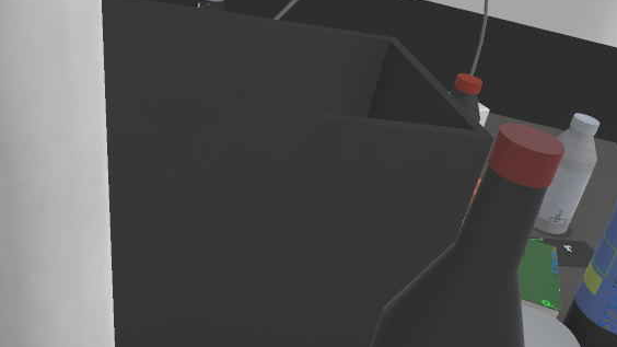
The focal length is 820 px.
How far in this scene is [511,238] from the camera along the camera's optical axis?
37.4 centimetres

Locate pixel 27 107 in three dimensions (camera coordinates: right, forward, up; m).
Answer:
(-0.095, 0.277, 0.022)

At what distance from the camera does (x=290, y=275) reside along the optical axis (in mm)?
600

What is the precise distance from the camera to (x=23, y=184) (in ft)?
0.940

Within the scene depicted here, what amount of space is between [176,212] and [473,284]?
23.4 cm

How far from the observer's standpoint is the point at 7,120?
0.277 m

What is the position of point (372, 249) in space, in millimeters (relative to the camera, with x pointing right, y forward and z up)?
(47, 607, -55)

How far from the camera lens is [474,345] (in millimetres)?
384

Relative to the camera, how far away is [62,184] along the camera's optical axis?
0.293 meters

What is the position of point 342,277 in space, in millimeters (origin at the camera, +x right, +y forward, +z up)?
(26, 614, -77)

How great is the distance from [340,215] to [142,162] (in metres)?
0.147

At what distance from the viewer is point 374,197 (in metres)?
0.584

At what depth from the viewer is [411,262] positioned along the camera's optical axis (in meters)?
0.624

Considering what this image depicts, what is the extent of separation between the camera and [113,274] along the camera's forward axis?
0.559 meters
